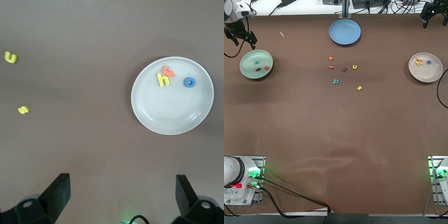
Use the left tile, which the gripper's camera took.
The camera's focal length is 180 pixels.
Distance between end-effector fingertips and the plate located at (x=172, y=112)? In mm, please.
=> 332 millimetres.
